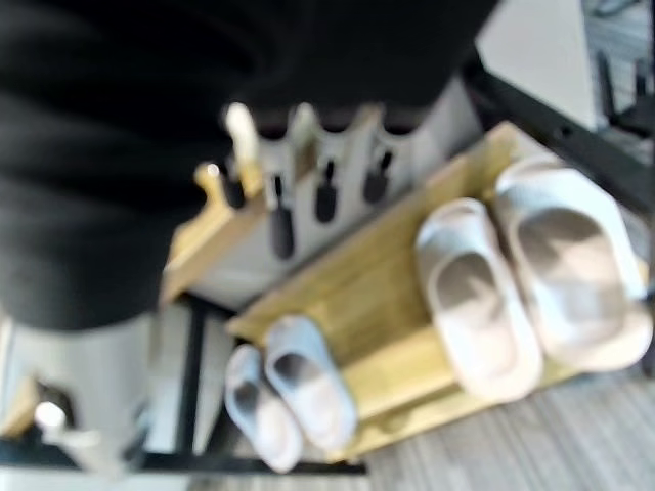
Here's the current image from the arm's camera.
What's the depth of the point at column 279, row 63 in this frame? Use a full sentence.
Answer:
Measured from the camera, the point at column 279, row 63 is 2.6 inches away.
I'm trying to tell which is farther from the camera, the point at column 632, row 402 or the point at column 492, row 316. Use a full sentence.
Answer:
Of the point at column 632, row 402 and the point at column 492, row 316, the more remote from the camera is the point at column 632, row 402.
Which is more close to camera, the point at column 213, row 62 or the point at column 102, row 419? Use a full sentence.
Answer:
Of the point at column 213, row 62 and the point at column 102, row 419, the lower depth value goes to the point at column 213, row 62.
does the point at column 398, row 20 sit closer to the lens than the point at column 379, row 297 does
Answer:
yes
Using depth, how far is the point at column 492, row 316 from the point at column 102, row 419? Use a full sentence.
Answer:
The direct distance between the point at column 492, row 316 and the point at column 102, row 419 works out to 14.1 inches.
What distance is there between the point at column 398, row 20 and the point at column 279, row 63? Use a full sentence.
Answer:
In the real scene, the point at column 398, row 20 and the point at column 279, row 63 are separated by 1.0 inches, point to point.
